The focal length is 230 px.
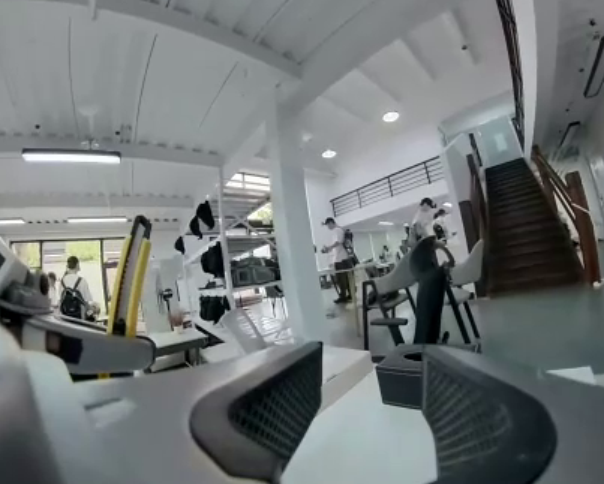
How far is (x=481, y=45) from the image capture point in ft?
10.939

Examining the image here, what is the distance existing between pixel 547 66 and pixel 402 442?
10.103 feet

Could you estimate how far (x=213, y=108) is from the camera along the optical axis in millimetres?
2292

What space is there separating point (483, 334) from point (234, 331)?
1.880 metres

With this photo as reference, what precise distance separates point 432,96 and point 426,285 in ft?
24.010

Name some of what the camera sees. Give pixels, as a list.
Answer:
- knife [128, 276]

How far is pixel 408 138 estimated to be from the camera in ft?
19.181

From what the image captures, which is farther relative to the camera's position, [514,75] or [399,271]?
[514,75]

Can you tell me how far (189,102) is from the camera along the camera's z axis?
213.6 cm

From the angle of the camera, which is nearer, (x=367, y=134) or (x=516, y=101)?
(x=516, y=101)

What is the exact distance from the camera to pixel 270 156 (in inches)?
82.13

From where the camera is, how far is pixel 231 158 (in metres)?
2.919

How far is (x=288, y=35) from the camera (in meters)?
1.468

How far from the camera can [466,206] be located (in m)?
2.254

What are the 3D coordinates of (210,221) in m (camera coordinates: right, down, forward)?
(-0.807, -0.178, 2.030)

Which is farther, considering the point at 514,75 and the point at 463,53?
the point at 463,53

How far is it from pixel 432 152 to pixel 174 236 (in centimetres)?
712.5

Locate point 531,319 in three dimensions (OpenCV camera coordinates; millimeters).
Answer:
(1876, 715, 1226)
